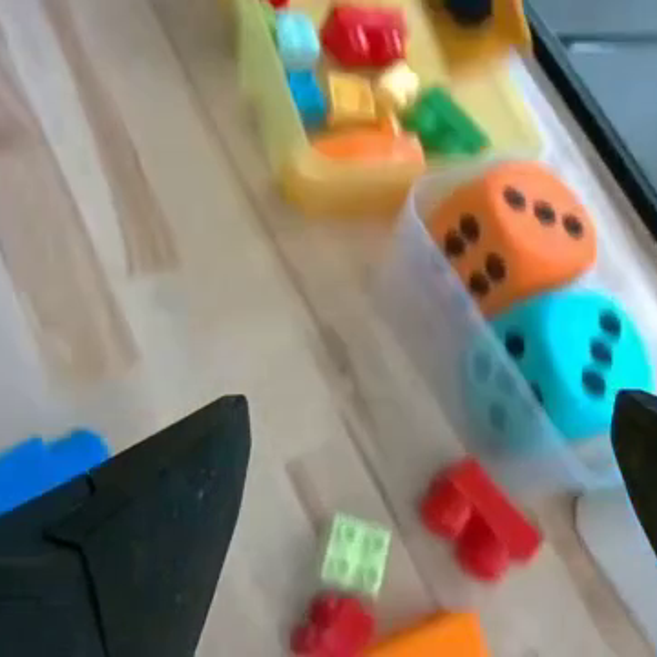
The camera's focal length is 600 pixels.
Which direction would be a mistaken instruction for sliding from the red block located at (475, 515) over to the blue block located at (24, 479) in this image, right or left? Right
To tap the blue block located at (24, 479) on the edge nearest to the gripper, which edge should the gripper aim for, left or right as seen by the camera? Right
Would 'it's to the right of the red block located at (475, 515)' be a correct hint for locating the pale green block located at (353, 544) in this photo? No
